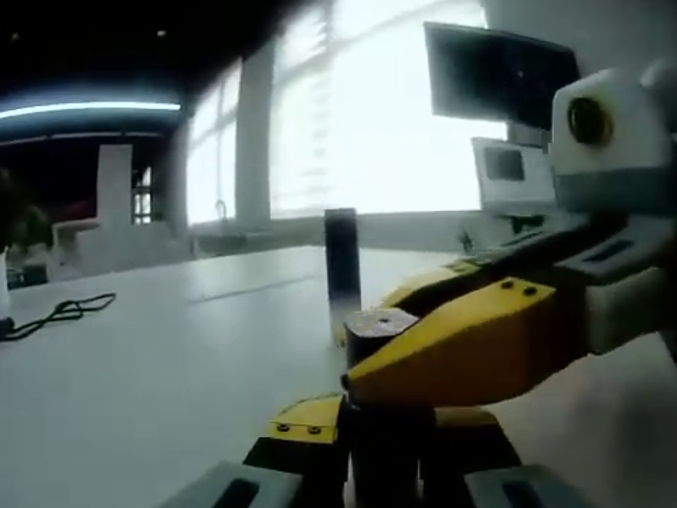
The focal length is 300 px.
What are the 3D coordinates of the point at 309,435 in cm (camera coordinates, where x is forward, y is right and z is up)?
(7.9, -1.0, -5.5)

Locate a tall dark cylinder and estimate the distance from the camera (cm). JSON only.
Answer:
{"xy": [342, 254], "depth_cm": 27.5}

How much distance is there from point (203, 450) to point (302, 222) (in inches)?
80.06

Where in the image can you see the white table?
(121, 406)

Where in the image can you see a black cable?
[43,319]

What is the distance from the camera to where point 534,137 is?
3.120 feet

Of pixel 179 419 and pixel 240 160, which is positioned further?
pixel 240 160

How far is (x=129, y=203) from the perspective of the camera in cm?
405.1

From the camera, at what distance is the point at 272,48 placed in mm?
2258

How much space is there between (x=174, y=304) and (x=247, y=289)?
145mm

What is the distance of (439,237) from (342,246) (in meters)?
1.19

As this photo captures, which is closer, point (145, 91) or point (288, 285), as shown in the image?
point (288, 285)

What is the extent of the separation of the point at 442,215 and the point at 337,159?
80.2 cm

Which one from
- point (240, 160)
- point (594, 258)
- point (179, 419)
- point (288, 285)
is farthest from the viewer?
point (240, 160)

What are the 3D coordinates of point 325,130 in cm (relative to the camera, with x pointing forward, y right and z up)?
(187.4, -10.2, 81.3)

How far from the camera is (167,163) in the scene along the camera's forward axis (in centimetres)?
436.7

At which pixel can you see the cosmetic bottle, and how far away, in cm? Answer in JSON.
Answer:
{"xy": [387, 428], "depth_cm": 8.3}

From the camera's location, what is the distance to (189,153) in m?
3.86

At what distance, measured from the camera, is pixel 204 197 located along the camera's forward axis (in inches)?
135.46

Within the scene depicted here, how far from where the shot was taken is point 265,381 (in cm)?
22.6

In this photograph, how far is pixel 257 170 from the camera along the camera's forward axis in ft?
8.25
